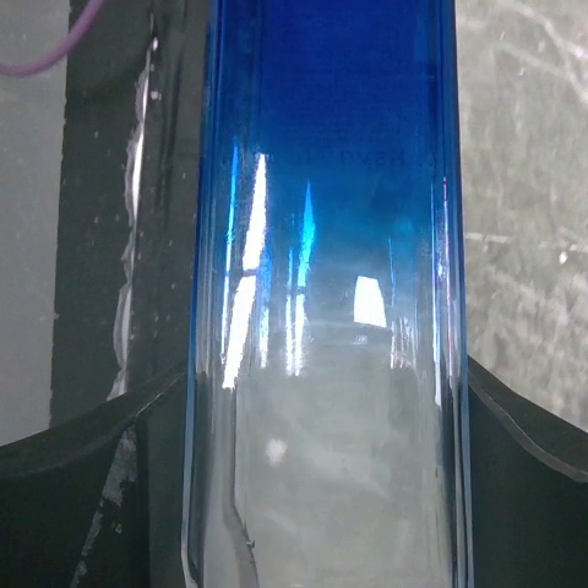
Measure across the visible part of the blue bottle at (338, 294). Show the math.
True size ≈ 6.0 cm
Endpoints: (195, 294), (462, 294)
Size in pixels = 462 − 195 = 267 px
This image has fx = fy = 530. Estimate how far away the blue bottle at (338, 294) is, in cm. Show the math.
Distance from the camera = focal length × true size ÷ size in pixels = 530 × 6.0 ÷ 267 = 11.9 cm
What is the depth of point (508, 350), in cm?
41.1
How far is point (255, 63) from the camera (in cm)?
13.0
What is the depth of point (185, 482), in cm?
11.3
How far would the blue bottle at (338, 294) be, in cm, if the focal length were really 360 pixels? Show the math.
Distance from the camera = focal length × true size ÷ size in pixels = 360 × 6.0 ÷ 267 = 8.1 cm
